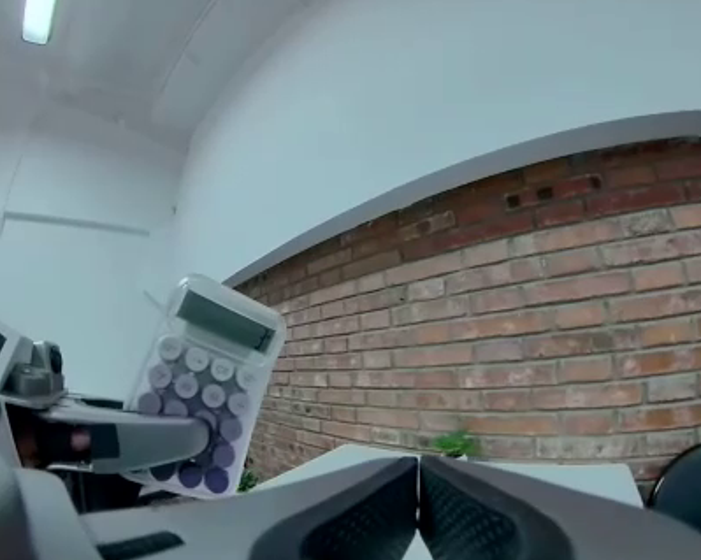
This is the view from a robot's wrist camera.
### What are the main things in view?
Calculator, robot arm, gripper, brick wall, white table, green plant, ceiling light

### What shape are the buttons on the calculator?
The buttons are round.

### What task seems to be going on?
Pressing calculator buttons with a robot arm

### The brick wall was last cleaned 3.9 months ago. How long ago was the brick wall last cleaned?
3.9 months ago

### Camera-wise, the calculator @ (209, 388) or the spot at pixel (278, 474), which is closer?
The calculator @ (209, 388).

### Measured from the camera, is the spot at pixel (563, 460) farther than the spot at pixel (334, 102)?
No.

